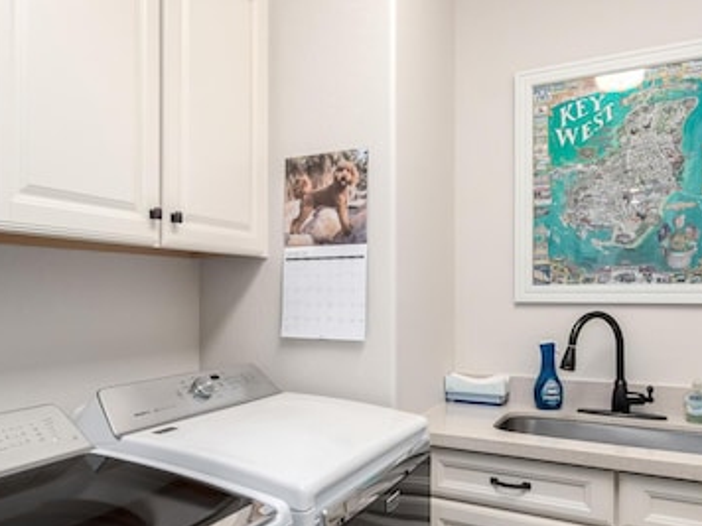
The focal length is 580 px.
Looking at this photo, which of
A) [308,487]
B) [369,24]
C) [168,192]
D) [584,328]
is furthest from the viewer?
[584,328]

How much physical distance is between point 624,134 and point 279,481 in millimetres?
1717

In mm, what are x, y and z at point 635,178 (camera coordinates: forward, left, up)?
(2087, -946, 279)

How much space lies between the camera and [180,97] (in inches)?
57.8

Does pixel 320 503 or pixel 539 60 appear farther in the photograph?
pixel 539 60

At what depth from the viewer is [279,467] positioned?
107cm

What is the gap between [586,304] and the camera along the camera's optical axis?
2126 mm

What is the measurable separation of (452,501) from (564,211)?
1098 millimetres

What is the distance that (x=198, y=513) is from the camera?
0.91m

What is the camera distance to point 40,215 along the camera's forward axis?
1.08 meters

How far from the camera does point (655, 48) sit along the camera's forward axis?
2.09m

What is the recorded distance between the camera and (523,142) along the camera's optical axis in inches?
87.8

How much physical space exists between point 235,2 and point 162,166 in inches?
24.6

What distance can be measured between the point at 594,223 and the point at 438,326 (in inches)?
25.3

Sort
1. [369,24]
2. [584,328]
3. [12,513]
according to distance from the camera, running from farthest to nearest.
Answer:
[584,328], [369,24], [12,513]

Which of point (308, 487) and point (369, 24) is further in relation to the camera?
point (369, 24)

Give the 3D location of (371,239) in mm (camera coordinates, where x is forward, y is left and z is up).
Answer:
(1753, -54, 67)

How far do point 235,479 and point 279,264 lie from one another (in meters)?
0.89

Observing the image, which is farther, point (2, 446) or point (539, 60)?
point (539, 60)

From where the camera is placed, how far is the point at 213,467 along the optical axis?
1082 millimetres

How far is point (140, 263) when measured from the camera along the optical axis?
1.74 m

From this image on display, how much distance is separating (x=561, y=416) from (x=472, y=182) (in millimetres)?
921

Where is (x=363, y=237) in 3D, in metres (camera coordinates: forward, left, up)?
(1.76, -0.03, 0.07)
